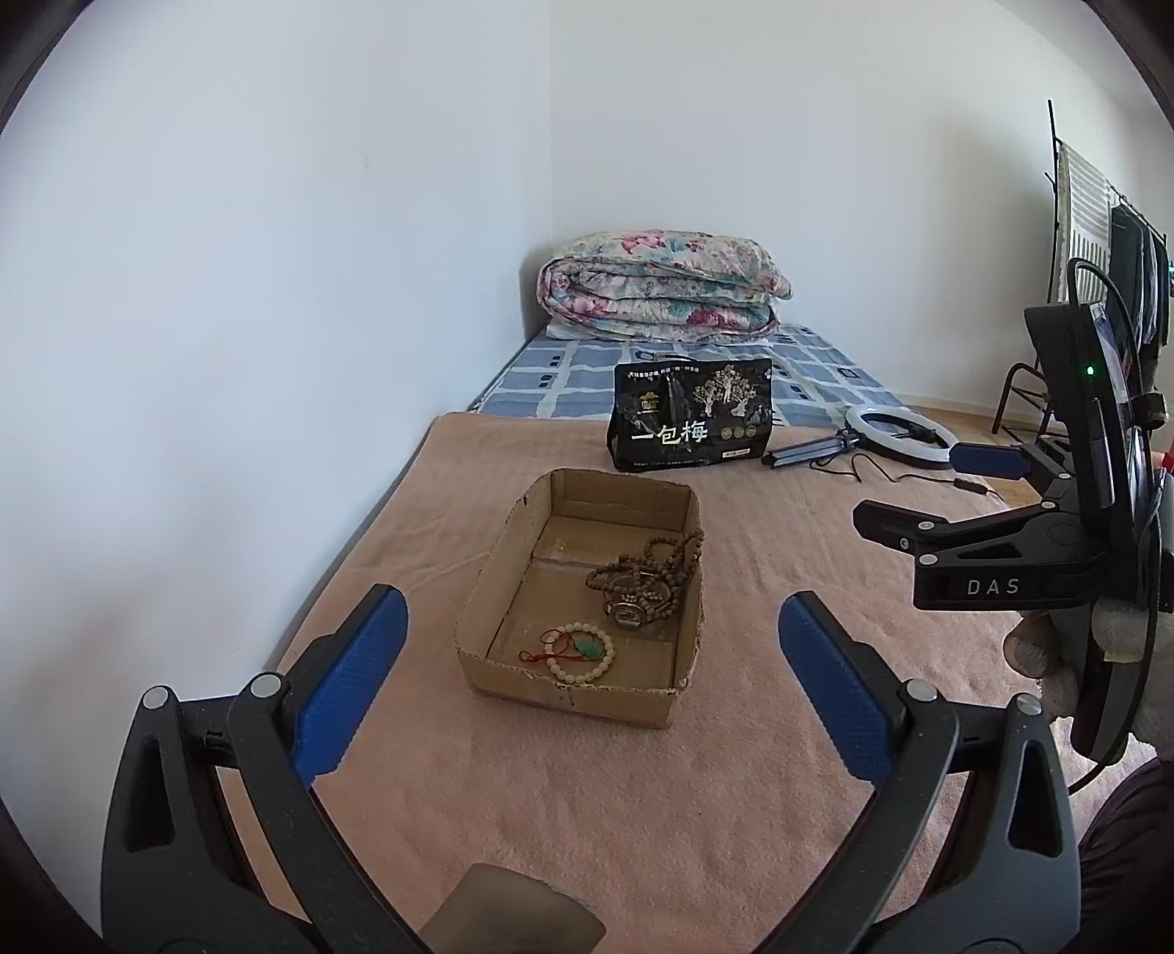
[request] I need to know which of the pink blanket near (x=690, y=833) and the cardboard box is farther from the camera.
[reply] The cardboard box
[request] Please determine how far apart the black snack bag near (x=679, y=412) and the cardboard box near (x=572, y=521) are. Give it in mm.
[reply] 216 millimeters
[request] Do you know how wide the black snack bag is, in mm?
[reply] 149 millimeters
